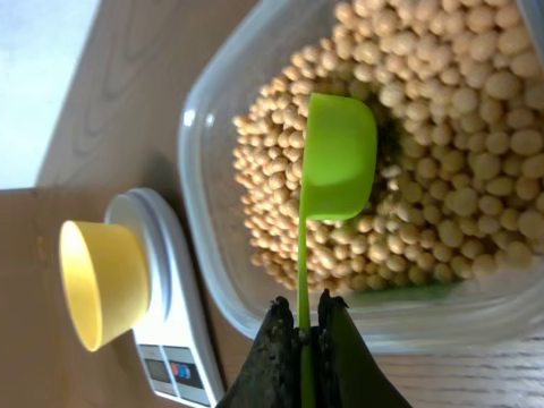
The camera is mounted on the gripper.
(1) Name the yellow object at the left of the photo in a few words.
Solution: A yellow cup
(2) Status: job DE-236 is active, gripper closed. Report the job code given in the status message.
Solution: DE-236
(3) What is the distance between the camera and the beans located at (458, 147)? Don't use digits.
Solution: ten centimetres
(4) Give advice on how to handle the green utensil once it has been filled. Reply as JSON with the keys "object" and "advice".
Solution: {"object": "green scoop", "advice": "Grip the handle firmly and keep the bowl level so nothing spills."}
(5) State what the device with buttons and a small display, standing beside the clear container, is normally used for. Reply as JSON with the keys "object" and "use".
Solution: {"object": "digital scale", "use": "weighing things"}
